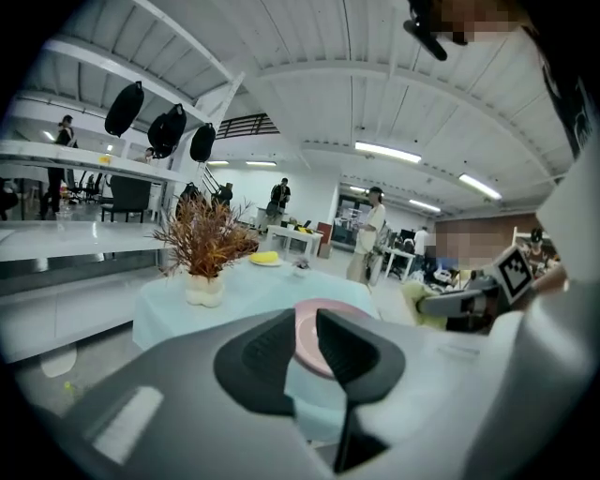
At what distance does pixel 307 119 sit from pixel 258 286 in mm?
3354

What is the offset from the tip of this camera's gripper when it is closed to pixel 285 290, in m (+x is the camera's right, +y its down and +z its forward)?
(-0.076, 0.124, 0.367)

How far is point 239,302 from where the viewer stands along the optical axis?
0.345 m

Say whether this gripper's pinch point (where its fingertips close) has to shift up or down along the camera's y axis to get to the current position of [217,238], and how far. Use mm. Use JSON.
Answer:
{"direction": "up", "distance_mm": 56}

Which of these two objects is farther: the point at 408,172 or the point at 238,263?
the point at 408,172

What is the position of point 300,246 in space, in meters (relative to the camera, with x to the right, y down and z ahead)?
(-0.124, 0.181, 4.093)

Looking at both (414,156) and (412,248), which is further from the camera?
(412,248)

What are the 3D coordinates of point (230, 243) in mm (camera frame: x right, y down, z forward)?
(-165, 7, 290)

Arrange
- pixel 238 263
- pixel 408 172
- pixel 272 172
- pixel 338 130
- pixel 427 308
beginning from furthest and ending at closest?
pixel 272 172 → pixel 408 172 → pixel 338 130 → pixel 238 263 → pixel 427 308

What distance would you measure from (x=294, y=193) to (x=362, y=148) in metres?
2.696

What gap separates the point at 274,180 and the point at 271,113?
103.22 inches

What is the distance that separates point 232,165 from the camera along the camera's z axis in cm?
474.9

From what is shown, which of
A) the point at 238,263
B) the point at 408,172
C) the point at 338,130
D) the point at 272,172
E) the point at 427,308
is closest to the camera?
the point at 427,308

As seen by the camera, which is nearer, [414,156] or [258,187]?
[414,156]

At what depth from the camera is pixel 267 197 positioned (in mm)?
4684

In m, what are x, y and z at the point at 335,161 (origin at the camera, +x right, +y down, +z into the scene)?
(0.941, -2.429, 3.998)

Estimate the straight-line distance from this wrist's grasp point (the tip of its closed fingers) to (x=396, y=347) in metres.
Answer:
0.075

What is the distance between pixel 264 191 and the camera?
467.7 cm

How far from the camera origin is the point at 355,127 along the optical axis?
7.715 feet

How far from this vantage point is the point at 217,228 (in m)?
0.256

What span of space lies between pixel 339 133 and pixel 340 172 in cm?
190.9

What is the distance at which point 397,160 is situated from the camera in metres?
2.785

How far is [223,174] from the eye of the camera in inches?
190.08

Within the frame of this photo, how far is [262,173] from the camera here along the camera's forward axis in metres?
4.656

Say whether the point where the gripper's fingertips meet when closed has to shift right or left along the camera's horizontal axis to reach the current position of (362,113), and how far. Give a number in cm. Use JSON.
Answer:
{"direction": "right", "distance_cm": 101.4}

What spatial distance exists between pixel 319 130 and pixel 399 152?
1821 mm

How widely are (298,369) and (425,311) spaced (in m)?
0.227
